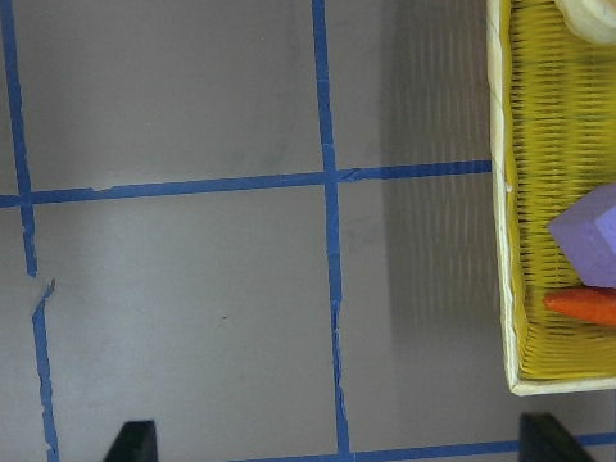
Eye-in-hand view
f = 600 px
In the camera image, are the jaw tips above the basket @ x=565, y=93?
no

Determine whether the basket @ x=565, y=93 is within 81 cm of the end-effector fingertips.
yes

